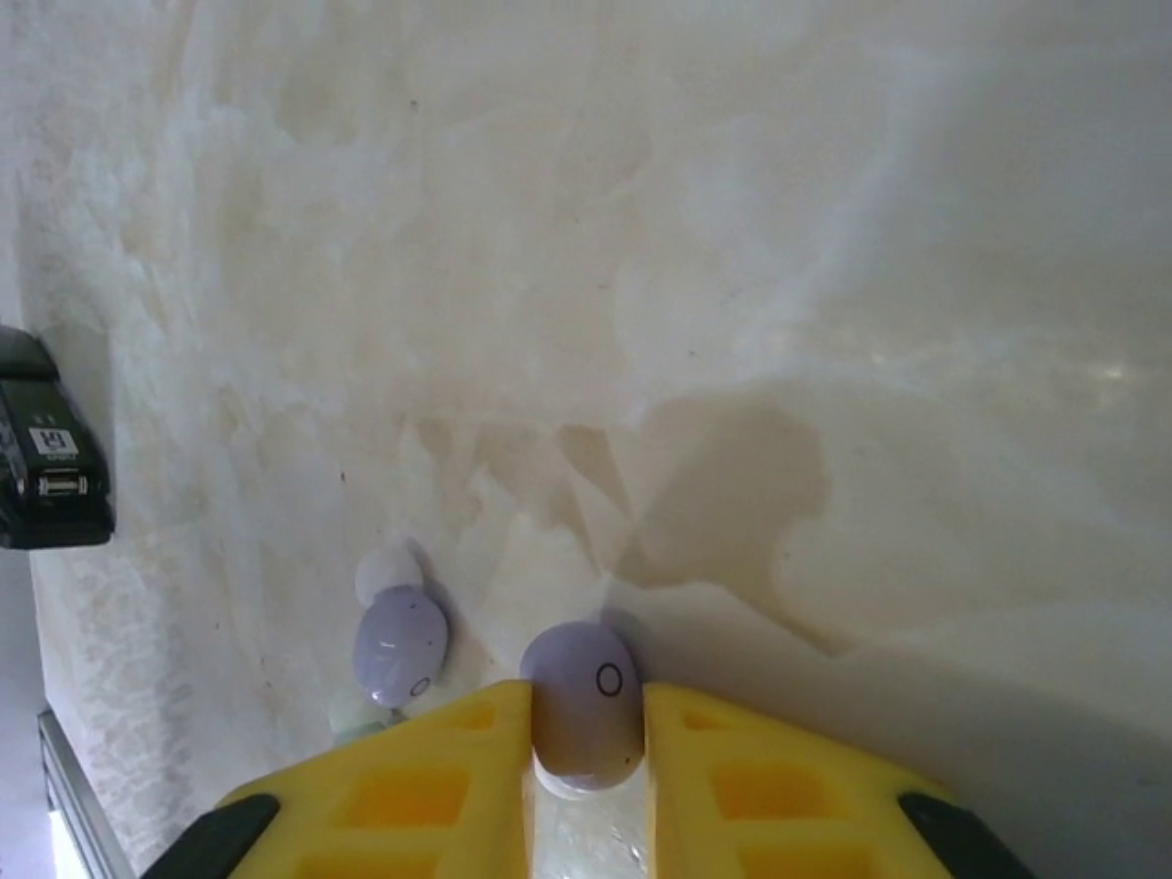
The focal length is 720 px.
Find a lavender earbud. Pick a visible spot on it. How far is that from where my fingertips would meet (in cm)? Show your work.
Where the fingertips would meet: at (591, 719), depth ≈ 9.3 cm
Lavender earbud: at (586, 696), depth ≈ 8.8 cm
Ahead = object depth − fingertip depth = 8.8 − 9.3 = -0.5 cm
Right of the fingertips ≈ -0.1 cm
Down from the fingertips ≈ -0.5 cm
Straight-line distance = √(ahead² + right² + down²) = √((-0.5)² + (-0.1)² + (-0.5)²) = 0.7 cm
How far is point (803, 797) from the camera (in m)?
0.07
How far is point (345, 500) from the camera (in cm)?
15.1
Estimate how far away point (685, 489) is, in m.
0.09
